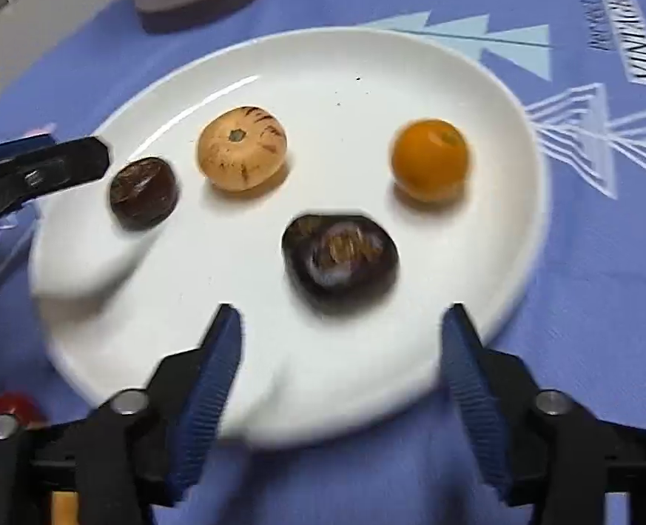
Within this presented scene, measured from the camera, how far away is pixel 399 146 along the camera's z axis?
0.191 meters

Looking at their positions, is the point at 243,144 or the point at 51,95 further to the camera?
the point at 51,95

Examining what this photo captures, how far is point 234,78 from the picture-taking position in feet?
0.947

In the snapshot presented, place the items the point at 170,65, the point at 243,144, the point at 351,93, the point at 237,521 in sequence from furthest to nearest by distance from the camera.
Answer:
the point at 170,65, the point at 351,93, the point at 243,144, the point at 237,521

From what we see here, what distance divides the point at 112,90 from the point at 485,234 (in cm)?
35.4

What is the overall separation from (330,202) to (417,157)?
55 millimetres

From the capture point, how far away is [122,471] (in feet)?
0.209

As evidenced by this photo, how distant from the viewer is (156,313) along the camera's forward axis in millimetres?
205

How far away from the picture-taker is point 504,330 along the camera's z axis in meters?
0.174

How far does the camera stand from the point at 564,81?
10.16 inches

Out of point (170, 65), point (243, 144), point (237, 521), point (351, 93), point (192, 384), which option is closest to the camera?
point (192, 384)

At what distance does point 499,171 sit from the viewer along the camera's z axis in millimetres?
196

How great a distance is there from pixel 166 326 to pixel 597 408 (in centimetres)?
18.5

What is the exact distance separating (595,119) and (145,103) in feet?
0.953

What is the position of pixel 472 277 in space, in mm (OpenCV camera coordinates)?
(59, 7, 174)

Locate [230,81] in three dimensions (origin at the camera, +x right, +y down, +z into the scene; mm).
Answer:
(-64, -122, 289)

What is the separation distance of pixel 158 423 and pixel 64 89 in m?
0.450

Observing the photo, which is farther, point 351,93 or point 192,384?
point 351,93

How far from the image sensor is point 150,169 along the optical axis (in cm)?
22.9

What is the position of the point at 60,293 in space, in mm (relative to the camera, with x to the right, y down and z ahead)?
(-129, 19, 197)

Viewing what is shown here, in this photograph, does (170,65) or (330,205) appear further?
(170,65)

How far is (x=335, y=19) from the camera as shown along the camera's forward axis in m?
0.363

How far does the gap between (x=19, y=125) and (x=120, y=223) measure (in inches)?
10.09
